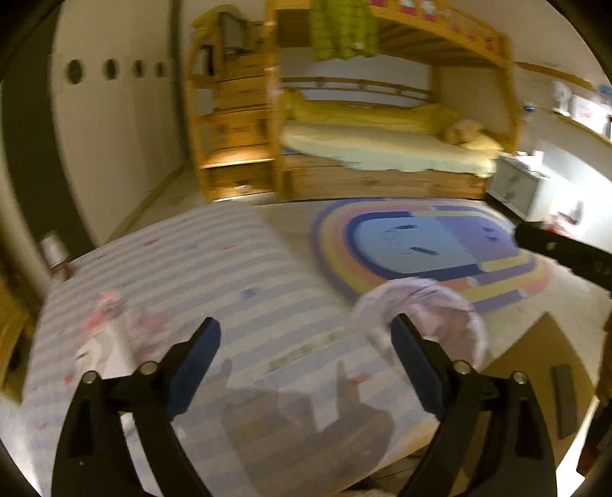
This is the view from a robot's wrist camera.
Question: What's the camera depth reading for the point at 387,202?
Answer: 132.2 centimeters

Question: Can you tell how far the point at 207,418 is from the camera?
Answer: 13.8 centimeters

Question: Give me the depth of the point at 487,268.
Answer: 86.0 centimeters

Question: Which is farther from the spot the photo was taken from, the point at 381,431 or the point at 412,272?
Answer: the point at 412,272

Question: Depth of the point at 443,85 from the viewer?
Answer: 183.3 centimeters

